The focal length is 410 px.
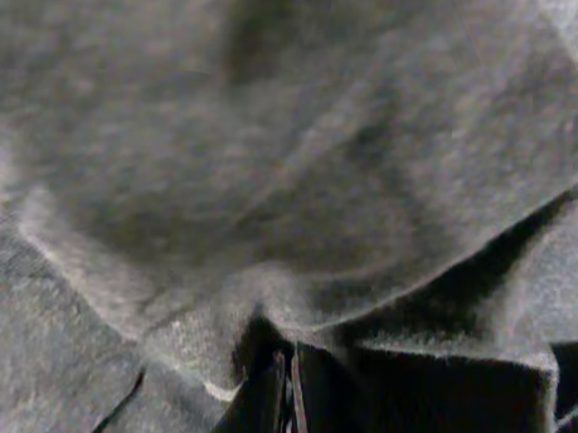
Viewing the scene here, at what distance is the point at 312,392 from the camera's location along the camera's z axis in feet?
0.224

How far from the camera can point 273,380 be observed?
0.073m

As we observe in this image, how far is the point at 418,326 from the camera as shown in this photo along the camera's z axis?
100mm

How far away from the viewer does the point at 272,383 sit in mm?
72

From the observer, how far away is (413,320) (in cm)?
9.9

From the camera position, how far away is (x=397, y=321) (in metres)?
0.099

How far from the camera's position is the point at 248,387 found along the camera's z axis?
0.230 ft

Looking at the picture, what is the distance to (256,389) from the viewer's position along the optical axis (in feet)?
0.227
